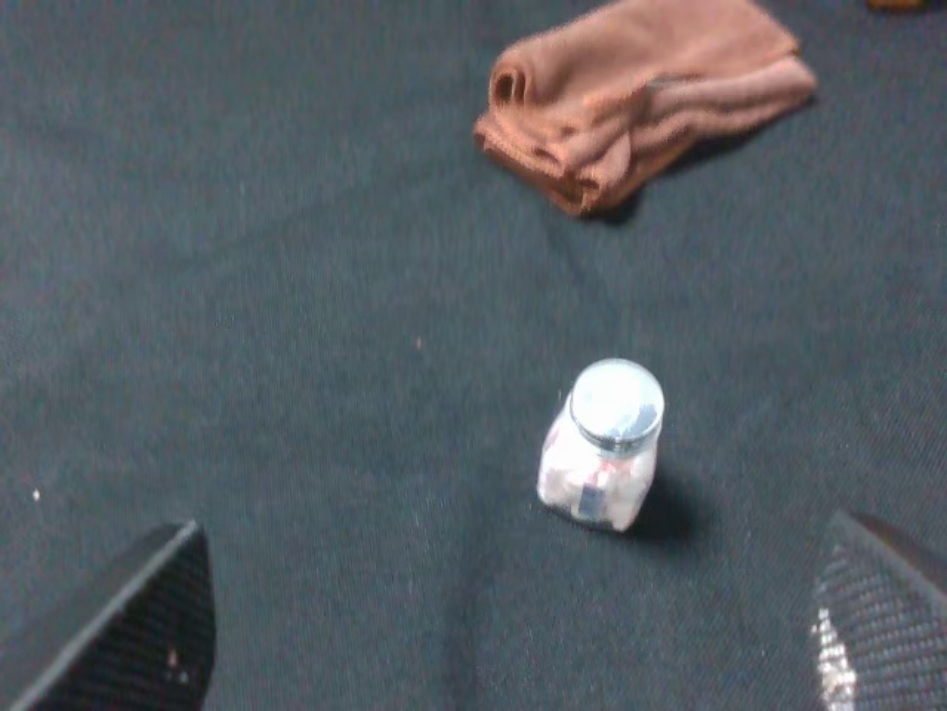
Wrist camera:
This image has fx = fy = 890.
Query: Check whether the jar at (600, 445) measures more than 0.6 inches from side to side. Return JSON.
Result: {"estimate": true}
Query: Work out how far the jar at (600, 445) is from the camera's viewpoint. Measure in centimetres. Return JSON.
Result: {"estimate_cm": 30.1}
